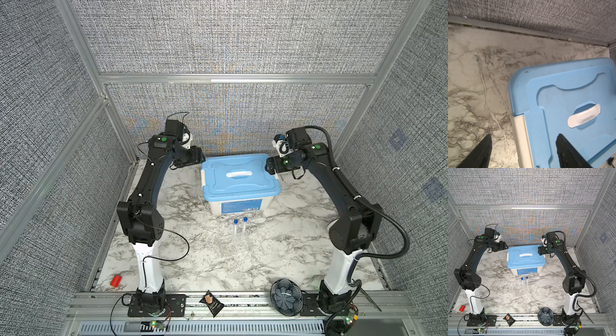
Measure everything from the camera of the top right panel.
Could you estimate how far the white latch at 519,131 is from the fingertips of the gripper in mm? Reply in plain English.

64 millimetres away.

